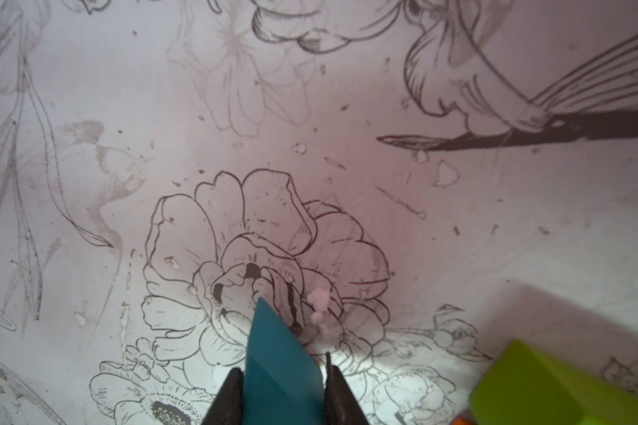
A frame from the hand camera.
> Suppose this picture is shown in an ordinary, unmirrored preview. Does the green block at pixel (551, 409) appear on the right or left side of the teal wedge at pixel (280, 403)?
Right.
> After releasing the teal wedge at pixel (280, 403), which way in the camera image should the wrist move to get to the green block at pixel (551, 409), left or right?
Right.
